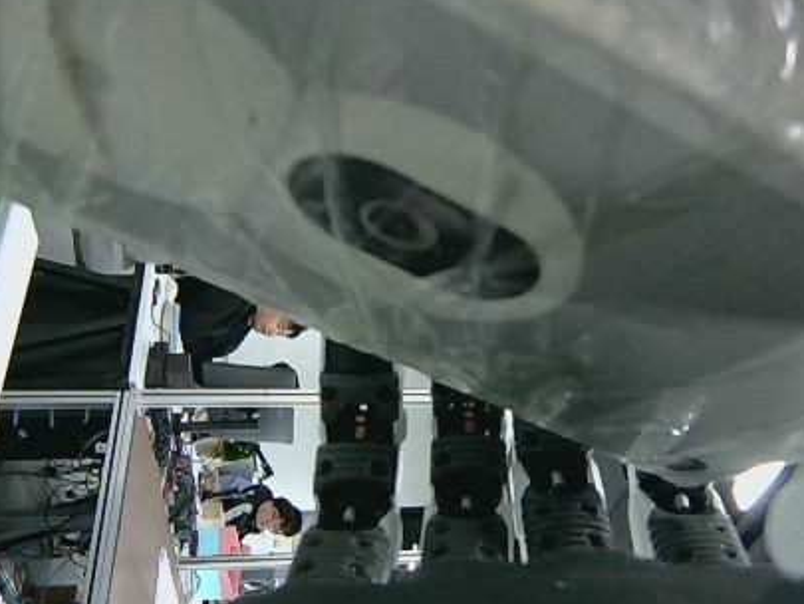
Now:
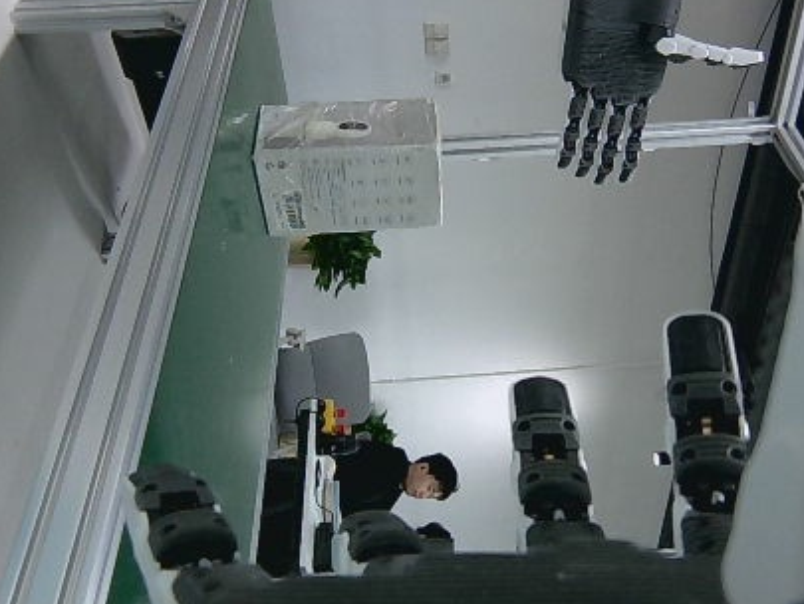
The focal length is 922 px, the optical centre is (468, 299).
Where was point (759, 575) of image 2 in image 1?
on the gripper
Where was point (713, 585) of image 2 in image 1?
on the gripper
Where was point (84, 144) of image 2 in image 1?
out of view
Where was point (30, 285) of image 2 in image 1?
out of view
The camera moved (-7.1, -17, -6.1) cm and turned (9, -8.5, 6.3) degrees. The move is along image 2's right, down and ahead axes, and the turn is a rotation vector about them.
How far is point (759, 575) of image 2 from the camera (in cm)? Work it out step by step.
Match in image 1: it moves with the camera, so can't triangulate
Depth ≈ 9.8 cm
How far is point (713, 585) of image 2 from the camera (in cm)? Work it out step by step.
Match in image 1: it moves with the camera, so can't triangulate
Depth ≈ 9.7 cm
